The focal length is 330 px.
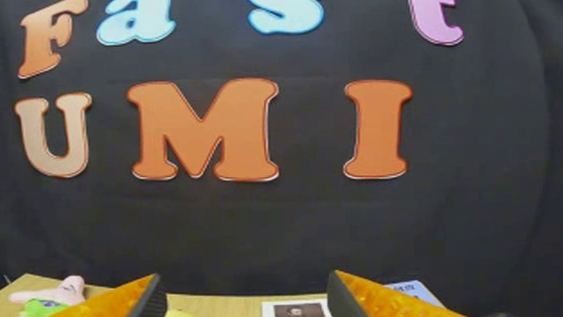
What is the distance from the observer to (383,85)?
68.2 centimetres

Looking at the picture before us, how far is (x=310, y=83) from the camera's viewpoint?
67.9 cm

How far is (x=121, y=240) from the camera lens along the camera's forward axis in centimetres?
72.8

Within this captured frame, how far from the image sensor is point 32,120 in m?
0.660

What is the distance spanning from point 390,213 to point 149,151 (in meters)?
0.571

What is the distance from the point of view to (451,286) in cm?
79.0

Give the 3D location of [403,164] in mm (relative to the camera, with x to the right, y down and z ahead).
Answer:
(276, 15, 715)

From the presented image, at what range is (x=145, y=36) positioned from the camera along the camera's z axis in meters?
0.648

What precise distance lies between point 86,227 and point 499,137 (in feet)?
3.555

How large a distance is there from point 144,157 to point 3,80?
0.503 metres

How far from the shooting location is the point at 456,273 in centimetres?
78.2

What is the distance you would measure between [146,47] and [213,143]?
0.291m

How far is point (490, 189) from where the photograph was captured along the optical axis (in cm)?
74.1

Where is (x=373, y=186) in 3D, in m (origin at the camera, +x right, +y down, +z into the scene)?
(0.207, 0.072, 0.723)
